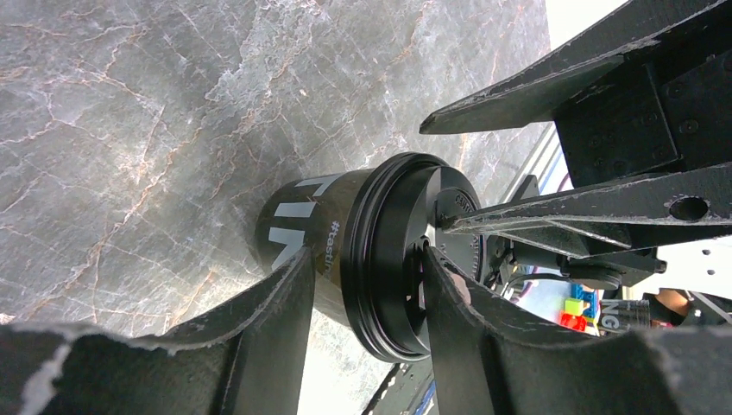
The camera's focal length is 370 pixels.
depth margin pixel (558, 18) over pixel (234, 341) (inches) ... 19.2
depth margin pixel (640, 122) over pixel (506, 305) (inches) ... 2.6
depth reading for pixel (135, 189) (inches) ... 6.4
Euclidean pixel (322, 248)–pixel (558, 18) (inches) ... 23.0
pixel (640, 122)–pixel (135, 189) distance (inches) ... 8.5
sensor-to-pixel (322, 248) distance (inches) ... 5.7
